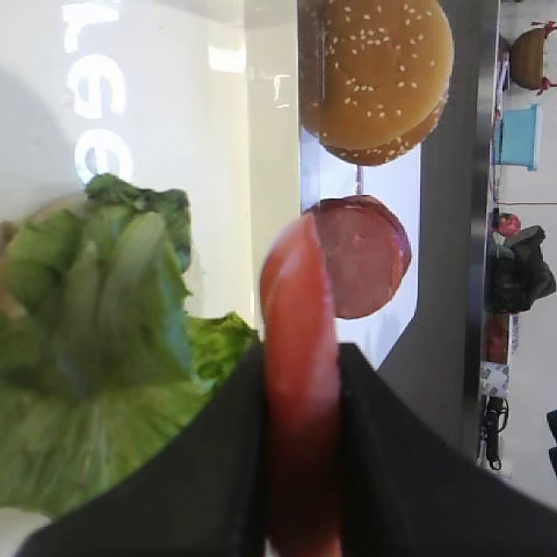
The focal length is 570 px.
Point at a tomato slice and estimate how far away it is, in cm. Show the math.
Position in the image: (302, 374)
Edge pixels: (267, 387), (339, 384)
Apparent size = sqrt((339 - 267)^2 + (387 - 384)^2) = 72 px
Real size ≈ 1.2 cm
Distance = focal length * real size / apparent size = 570 * 1.2 / 72 = 9.5 cm
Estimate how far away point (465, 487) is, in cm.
6.6
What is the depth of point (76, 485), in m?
0.159
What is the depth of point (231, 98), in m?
0.264
